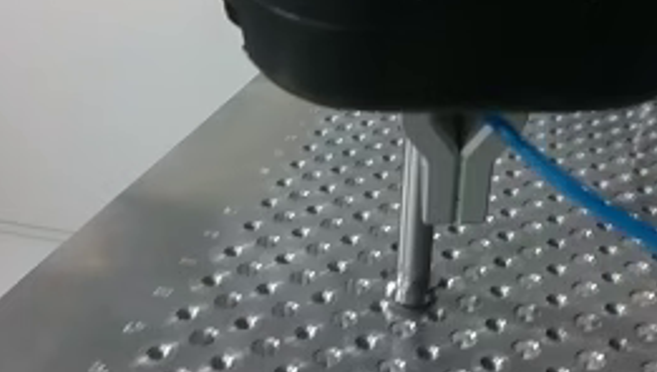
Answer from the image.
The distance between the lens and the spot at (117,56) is 134 cm.
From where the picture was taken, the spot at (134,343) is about 24 cm away.
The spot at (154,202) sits 33 cm from the camera.
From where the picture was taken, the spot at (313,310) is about 26 cm away.
